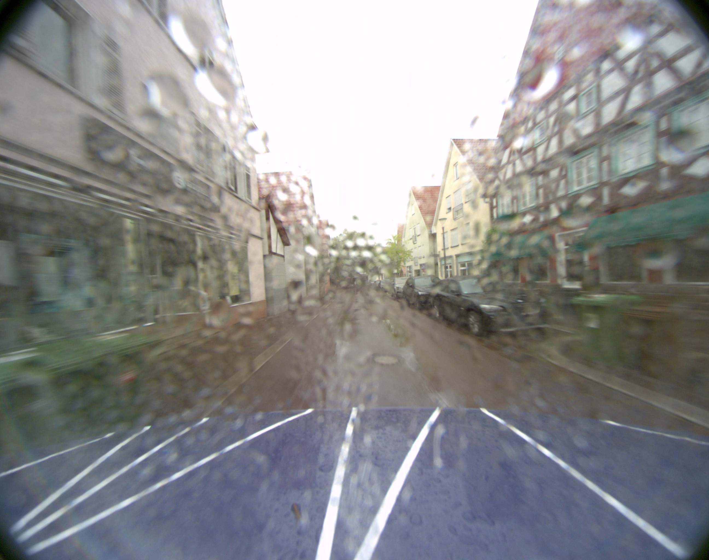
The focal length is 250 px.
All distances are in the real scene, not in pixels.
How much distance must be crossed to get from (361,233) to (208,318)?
52.7 m

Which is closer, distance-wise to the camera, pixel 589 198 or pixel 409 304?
pixel 589 198

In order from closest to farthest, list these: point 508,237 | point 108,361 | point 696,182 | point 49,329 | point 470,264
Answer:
point 108,361 < point 49,329 < point 696,182 < point 508,237 < point 470,264

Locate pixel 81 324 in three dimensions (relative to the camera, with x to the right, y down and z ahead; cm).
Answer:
(-515, 79, 468)

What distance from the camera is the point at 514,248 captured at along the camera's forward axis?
39.7ft

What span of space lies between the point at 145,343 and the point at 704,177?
529 inches

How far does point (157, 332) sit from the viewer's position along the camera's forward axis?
238 inches

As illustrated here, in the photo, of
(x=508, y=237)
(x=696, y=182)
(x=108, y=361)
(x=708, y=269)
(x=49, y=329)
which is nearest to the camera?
(x=108, y=361)

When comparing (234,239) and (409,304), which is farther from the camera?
(409,304)

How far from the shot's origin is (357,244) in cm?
5554

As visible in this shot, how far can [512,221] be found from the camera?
12.6m

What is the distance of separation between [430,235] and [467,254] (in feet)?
31.1

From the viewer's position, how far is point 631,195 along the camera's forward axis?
7.69 m

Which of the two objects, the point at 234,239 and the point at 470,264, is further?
the point at 470,264

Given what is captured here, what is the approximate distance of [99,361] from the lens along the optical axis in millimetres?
2038

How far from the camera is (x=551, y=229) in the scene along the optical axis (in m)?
10.5

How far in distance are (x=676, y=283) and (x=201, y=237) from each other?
43.7ft

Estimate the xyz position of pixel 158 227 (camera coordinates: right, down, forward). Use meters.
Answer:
(-4.23, -1.19, 5.33)

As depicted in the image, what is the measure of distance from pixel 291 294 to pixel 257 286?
513 cm

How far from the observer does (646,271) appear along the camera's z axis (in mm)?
7503

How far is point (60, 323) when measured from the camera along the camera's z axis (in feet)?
12.9

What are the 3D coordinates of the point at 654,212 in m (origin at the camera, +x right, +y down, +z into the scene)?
(8.53, -2.01, 7.11)

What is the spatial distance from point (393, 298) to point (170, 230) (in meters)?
15.9
